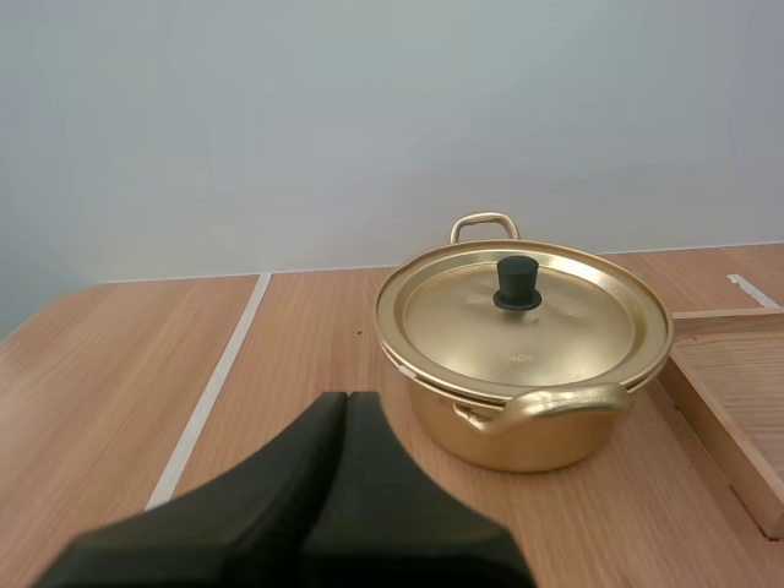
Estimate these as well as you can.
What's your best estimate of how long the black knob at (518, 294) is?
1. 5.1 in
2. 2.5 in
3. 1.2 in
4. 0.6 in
3
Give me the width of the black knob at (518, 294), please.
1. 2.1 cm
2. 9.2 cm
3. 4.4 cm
1
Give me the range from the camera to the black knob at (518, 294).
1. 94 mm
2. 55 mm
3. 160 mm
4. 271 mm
4
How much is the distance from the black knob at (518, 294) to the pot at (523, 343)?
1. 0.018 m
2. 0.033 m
2
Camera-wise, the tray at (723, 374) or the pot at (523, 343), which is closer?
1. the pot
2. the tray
1
